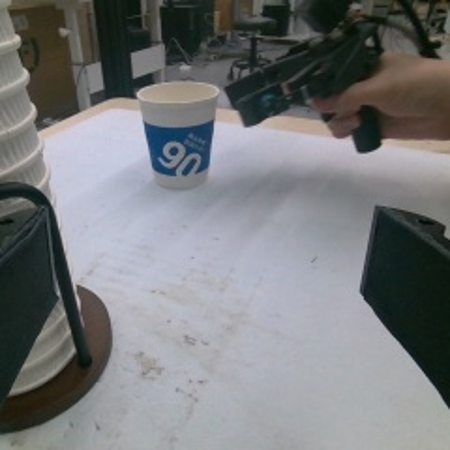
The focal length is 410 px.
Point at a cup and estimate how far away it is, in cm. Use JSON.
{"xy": [173, 117], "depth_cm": 36.8}
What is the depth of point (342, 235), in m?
0.337
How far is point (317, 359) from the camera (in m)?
0.232
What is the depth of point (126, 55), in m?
1.351
